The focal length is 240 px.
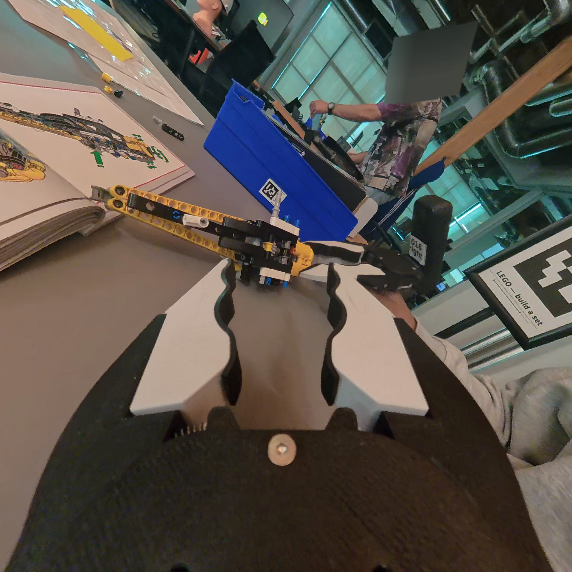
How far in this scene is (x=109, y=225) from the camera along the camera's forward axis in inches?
6.66

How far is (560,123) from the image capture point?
8.286 feet

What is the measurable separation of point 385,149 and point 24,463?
1960 mm

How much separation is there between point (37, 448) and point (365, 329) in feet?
0.42

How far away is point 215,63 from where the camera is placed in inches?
71.97

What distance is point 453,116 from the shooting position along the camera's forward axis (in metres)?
3.59

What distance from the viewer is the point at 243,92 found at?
40.7 cm

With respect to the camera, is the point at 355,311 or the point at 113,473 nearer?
the point at 113,473

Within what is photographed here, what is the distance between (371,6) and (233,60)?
4.93 meters

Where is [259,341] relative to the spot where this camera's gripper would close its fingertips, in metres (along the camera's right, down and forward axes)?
(-0.023, 0.063, 0.055)

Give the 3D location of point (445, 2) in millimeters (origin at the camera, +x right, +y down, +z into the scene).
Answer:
(2036, -3629, 3069)

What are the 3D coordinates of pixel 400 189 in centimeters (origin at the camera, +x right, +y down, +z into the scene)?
(82.6, -69.5, 173.1)

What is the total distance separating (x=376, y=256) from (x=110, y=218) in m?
0.29

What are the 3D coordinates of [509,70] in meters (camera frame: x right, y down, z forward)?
(2.637, -2.542, 2.831)

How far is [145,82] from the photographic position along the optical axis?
37.9cm

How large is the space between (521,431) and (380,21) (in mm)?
7008

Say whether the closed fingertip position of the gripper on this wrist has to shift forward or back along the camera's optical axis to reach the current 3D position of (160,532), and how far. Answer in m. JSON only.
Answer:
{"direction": "back", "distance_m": 0.113}

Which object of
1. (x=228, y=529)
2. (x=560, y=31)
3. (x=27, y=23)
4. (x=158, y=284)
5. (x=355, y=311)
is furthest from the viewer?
(x=560, y=31)

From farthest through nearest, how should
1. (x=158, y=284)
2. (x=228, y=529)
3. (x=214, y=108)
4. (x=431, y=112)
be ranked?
1. (x=214, y=108)
2. (x=431, y=112)
3. (x=158, y=284)
4. (x=228, y=529)

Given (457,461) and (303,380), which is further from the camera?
(303,380)

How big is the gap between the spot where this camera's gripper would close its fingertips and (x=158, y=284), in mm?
92

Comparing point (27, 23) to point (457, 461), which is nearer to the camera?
point (457, 461)

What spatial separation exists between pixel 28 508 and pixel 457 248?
4415mm

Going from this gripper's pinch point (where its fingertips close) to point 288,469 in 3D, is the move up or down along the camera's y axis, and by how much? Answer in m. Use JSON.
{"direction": "down", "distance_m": 0.051}

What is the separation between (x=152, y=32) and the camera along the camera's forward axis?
3.38 meters

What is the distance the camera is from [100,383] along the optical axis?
0.07m

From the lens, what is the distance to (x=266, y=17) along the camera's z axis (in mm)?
4419
